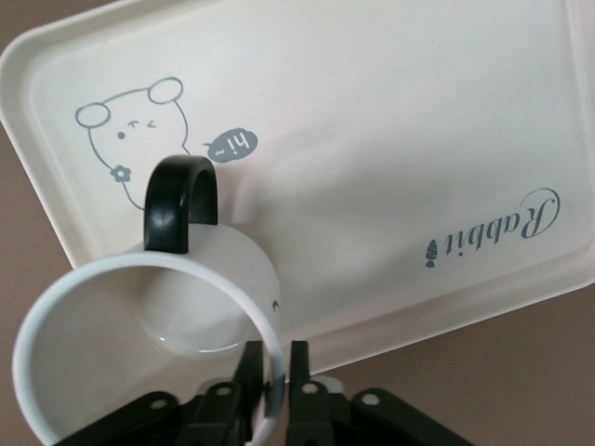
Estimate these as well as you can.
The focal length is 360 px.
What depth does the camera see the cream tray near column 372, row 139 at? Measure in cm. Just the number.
19.9
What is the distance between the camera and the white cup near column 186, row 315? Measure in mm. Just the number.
204
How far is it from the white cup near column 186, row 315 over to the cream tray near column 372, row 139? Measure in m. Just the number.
0.144
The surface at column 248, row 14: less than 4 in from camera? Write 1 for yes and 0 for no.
0
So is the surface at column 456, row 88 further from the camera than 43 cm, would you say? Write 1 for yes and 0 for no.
0
